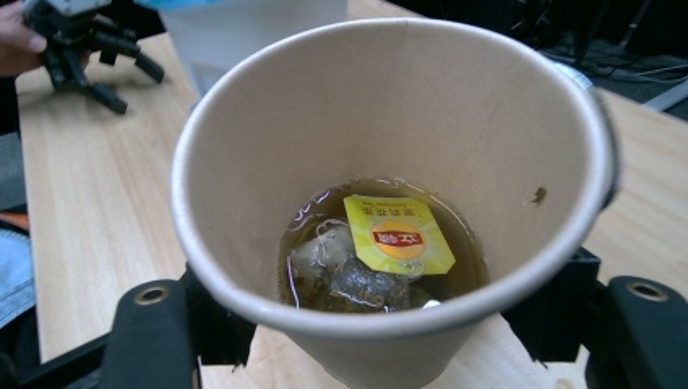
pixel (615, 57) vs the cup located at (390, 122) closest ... the cup located at (390, 122)
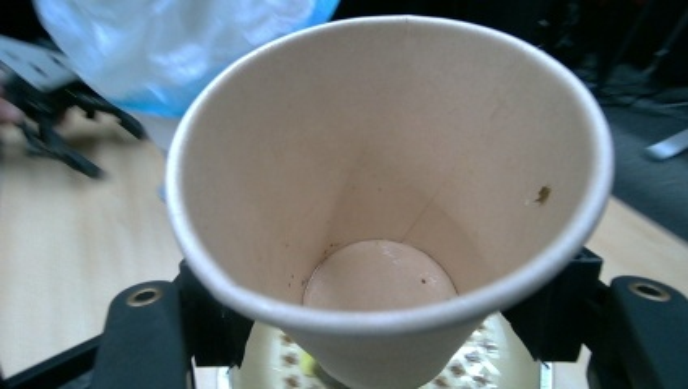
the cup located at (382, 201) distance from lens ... 5.4 inches
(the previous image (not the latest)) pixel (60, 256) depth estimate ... 11.5 inches
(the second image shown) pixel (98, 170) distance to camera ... 16.5 inches
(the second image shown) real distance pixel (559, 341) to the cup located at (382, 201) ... 3.0 inches
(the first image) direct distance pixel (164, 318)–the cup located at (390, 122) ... 3.3 inches
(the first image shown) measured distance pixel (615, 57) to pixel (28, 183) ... 90.7 inches
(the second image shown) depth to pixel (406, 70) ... 3.7 inches
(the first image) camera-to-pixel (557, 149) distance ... 2.8 inches
